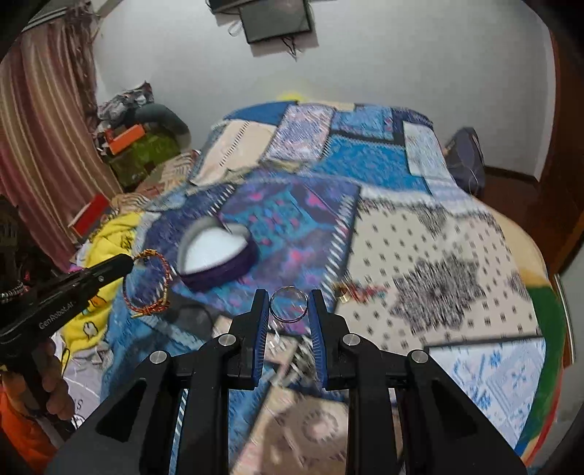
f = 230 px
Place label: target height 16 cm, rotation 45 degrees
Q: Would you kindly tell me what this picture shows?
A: It shows a bedroom with a bed under a colourful patchwork cover, a round dark-rimmed object with a white inside on top, and black gripper parts in the foreground.
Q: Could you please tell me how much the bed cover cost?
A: Sorry, the photo can't show that.
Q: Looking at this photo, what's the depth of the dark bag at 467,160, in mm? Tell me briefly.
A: Roughly 957 millimetres.
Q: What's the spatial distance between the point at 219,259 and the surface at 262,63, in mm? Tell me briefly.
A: 1436 millimetres or so.
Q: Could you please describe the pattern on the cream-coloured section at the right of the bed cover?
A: It has a dark, lacy medallion design surrounded by small repeated motifs.
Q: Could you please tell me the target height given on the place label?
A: 16 cm
